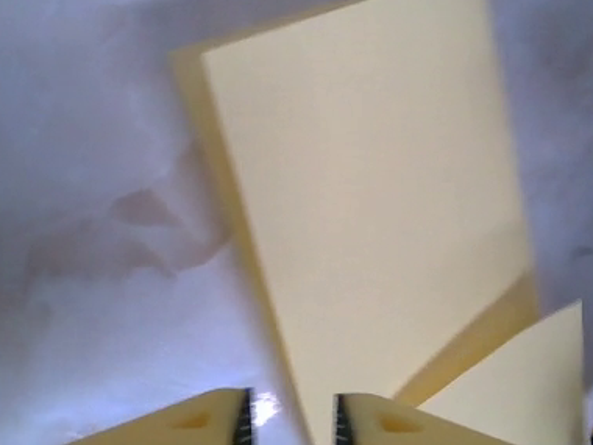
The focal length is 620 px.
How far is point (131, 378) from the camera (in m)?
0.13
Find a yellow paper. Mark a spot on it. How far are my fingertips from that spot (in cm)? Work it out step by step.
Where the fingertips would meet: pixel (296, 421), depth: about 9.4 cm
Yellow paper: pixel (351, 121), depth: about 15.8 cm
Ahead = object depth - fingertip depth = 15.8 - 9.4 = 6.4 cm
Right of the fingertips: about 1.5 cm
Down from the fingertips: about -5.4 cm
Distance = sqrt(ahead^2 + right^2 + down^2) = sqrt(6.4^2 + 1.5^2 + (-5.4)^2) = 8.5 cm
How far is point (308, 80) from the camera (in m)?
0.15
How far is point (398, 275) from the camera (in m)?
0.17
